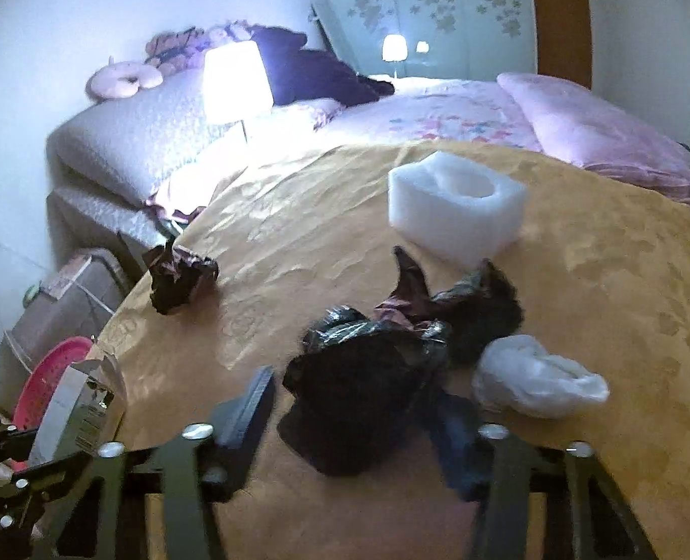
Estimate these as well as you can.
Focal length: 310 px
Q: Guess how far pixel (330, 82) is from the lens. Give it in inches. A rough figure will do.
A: 47 in.
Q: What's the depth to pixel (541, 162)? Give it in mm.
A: 289 mm.
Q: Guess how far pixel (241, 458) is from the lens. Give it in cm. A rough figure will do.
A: 7 cm.
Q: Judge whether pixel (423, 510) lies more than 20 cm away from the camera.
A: No.
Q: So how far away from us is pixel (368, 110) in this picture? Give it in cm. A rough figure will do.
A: 113 cm.
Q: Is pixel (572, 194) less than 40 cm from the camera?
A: Yes.
